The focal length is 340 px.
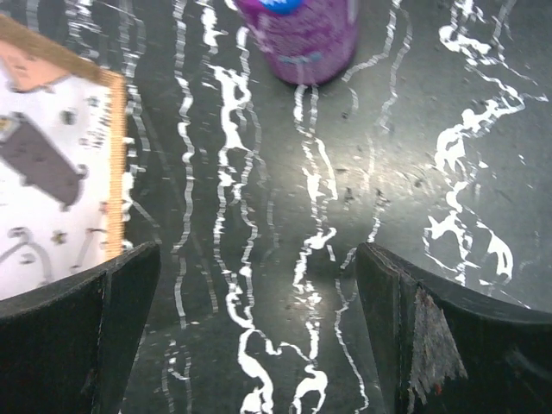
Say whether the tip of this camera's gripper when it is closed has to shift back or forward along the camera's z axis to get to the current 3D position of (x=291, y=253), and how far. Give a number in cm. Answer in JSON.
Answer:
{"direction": "forward", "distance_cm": 9.2}

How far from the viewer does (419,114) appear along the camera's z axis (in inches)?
8.78

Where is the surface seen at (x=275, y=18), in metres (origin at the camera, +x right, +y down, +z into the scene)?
(-0.001, -0.087, 0.153)

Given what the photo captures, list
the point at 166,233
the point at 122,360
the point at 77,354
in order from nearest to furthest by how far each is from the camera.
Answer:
the point at 77,354 → the point at 122,360 → the point at 166,233

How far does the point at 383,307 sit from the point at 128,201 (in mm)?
222

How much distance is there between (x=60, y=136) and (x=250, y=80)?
0.14 m

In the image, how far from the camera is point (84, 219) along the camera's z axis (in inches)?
9.42

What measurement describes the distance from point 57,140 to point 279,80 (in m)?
0.15

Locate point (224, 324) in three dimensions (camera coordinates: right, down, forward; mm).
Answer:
(-39, 85, 252)

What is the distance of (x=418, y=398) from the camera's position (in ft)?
0.29

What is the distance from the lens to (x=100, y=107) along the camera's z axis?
25.7cm

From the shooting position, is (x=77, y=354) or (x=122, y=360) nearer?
(x=77, y=354)

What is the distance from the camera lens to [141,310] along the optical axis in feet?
0.41

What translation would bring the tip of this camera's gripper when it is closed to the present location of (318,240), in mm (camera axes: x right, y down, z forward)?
(37, 4, 88)

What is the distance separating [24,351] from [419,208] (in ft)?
0.70

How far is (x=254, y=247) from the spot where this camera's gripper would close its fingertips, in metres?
0.10

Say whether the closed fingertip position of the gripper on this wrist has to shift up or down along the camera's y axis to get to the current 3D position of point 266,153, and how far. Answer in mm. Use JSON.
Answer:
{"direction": "up", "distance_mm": 58}

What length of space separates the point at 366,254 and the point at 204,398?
196mm

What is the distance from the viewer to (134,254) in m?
0.12

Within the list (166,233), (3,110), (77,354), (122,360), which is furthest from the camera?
(166,233)

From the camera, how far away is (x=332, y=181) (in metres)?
0.23

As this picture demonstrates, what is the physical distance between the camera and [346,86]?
0.23 metres

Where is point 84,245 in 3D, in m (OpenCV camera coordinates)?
(-0.136, 0.025, 0.238)

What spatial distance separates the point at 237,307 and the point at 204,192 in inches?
3.49

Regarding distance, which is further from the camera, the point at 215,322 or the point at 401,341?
the point at 215,322

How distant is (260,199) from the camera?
0.809ft
